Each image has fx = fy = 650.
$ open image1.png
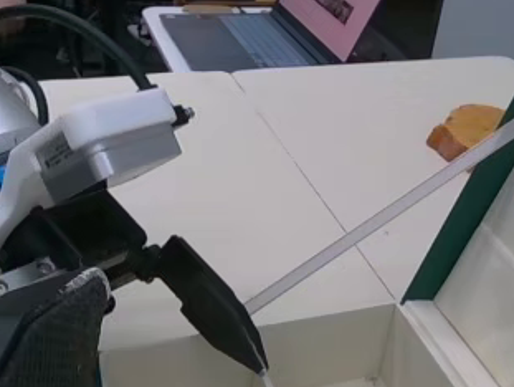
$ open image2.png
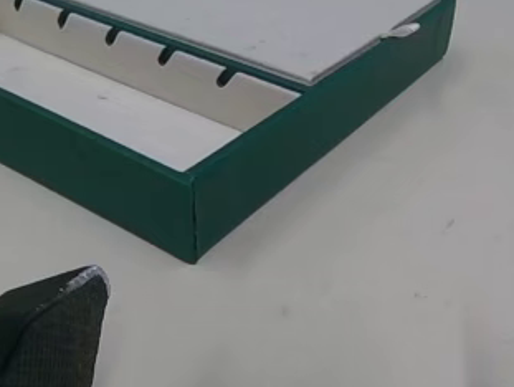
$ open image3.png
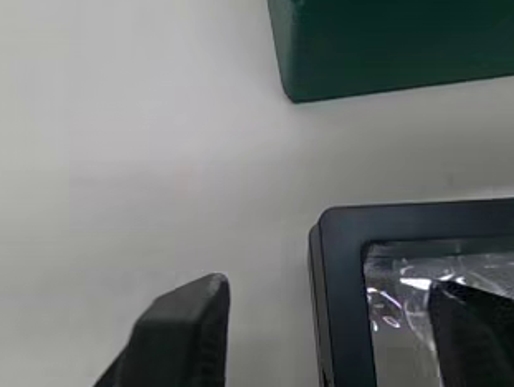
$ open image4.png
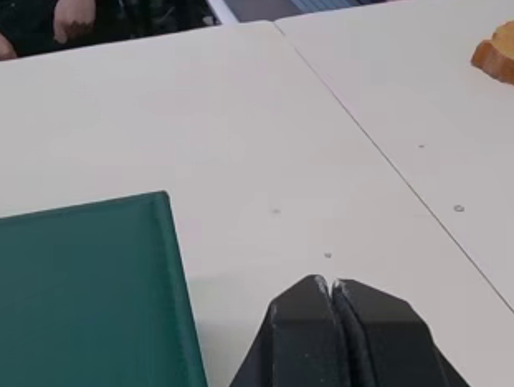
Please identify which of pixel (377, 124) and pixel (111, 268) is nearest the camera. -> pixel (111, 268)
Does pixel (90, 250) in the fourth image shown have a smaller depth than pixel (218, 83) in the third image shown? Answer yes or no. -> No
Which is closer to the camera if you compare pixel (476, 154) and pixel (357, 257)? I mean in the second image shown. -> pixel (357, 257)
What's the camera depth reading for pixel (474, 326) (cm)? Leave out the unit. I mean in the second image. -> 14.0
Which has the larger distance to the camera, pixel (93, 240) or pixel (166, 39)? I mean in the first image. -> pixel (166, 39)
